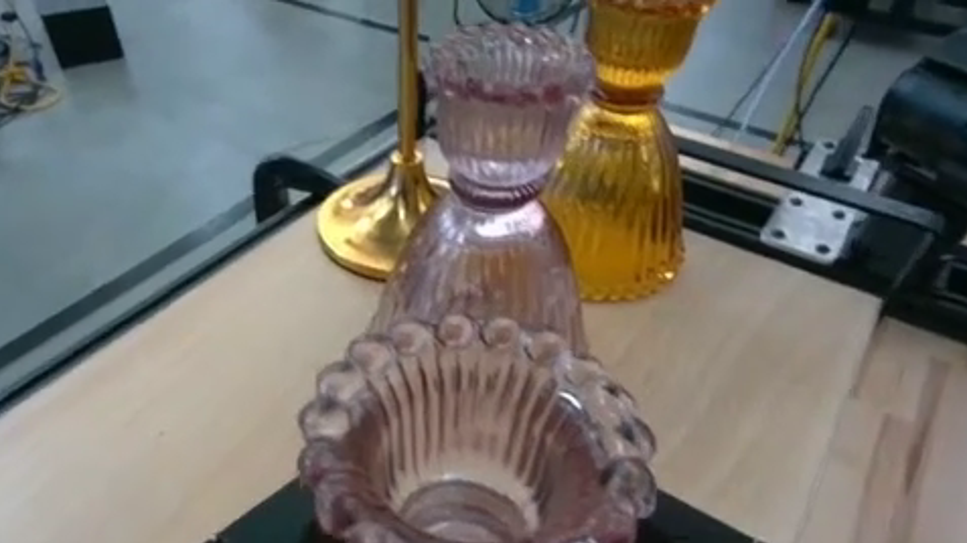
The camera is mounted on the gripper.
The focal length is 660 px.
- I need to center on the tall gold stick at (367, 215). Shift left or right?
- Should be left.
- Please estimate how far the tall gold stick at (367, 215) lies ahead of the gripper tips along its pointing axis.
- Still 0.150 metres.
